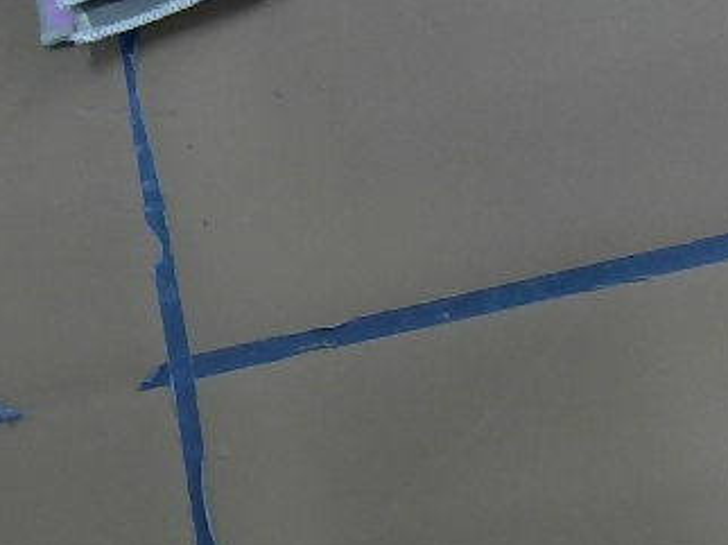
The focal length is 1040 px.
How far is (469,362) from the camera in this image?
41.0 centimetres

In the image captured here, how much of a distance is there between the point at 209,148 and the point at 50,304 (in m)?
0.095

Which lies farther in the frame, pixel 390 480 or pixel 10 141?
pixel 10 141

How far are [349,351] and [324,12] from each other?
14.1 centimetres

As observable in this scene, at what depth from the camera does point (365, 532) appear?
1.376 ft

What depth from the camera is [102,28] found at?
452 mm

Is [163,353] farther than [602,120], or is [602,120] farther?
[163,353]

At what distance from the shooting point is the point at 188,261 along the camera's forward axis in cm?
44.8

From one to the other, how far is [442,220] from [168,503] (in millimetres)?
160

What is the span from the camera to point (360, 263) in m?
0.425

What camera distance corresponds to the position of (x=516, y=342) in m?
0.405

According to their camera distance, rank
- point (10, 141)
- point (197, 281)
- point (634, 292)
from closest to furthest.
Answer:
point (634, 292)
point (197, 281)
point (10, 141)

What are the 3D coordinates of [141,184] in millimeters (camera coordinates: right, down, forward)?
(-93, -38, 456)

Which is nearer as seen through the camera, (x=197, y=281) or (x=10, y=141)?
(x=197, y=281)

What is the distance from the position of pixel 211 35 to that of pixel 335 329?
5.39 inches

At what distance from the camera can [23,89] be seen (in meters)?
0.475

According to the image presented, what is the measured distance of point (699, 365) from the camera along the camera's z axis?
38.4cm

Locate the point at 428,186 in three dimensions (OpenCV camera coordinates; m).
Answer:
(0.026, -0.034, 0.418)

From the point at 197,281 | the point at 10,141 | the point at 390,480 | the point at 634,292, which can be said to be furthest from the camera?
the point at 10,141

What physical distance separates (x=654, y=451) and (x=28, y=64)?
0.313 m

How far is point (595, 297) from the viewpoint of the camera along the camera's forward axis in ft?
1.300

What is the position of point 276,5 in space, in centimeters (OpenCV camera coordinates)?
(-3.7, -11.3, 44.2)

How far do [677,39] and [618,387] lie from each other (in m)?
0.137
